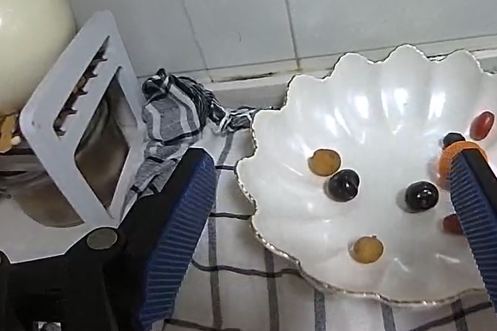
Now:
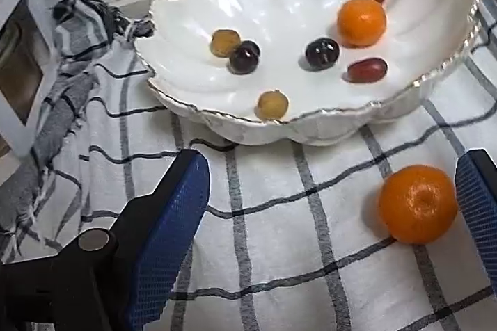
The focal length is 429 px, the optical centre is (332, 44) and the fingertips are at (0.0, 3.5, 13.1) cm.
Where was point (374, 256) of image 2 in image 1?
out of view
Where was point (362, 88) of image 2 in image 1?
[455, 242]
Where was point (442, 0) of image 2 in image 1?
out of view
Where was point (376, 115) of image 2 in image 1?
[465, 278]
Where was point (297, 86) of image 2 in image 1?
[393, 228]
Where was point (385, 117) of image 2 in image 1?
[473, 280]
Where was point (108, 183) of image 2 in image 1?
[193, 291]
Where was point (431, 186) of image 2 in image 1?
out of view
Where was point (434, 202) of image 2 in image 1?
out of view
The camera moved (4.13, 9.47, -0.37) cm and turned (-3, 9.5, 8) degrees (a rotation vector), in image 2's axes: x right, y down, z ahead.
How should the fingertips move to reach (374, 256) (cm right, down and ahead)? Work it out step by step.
Match in image 1: out of view, so can't triangulate
Estimated depth: about 22.6 cm
Right of the camera: about 2.4 cm
Down from the camera: about 12.3 cm
Offset = (right, down, depth) - fingertips = (2.4, 12.3, 22.6) - (0.0, 3.5, 13.1) = (2.4, 8.8, 9.5) cm
Would closing now pinch that exact spot? no
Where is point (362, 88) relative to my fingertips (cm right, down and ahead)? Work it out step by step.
Match in image 1: (455, 242)
Lens distortion: too large to triangulate
Estimated depth: about 33.4 cm
Right of the camera = (x - centre x) * depth / focal length = (362 - 332) * 33.4 / 429 = 2.3 cm
Down from the camera = (y - centre y) * depth / focal length = (88 - 44) * 33.4 / 429 = 3.4 cm
Offset = (right, down, depth) - fingertips = (2.3, 3.4, 33.4) - (0.0, 3.5, 13.1) = (2.3, -0.1, 20.3) cm
Would closing now pinch that exact spot? no
